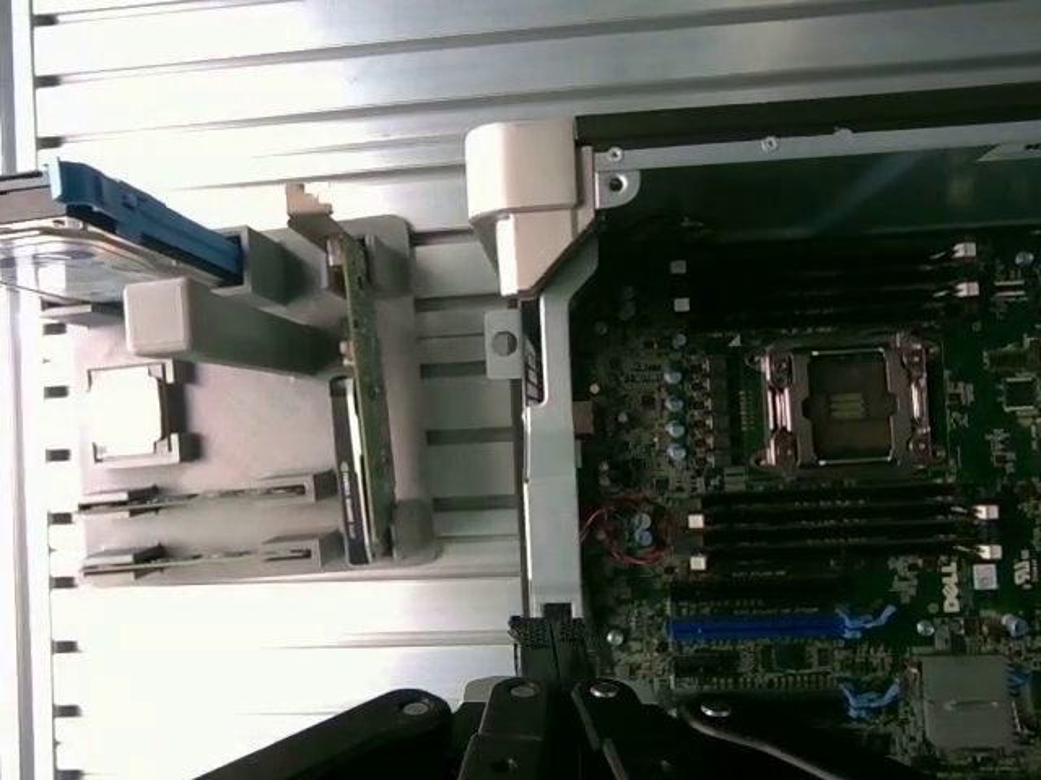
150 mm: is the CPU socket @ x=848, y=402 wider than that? no
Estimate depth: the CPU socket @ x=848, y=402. about 343 mm
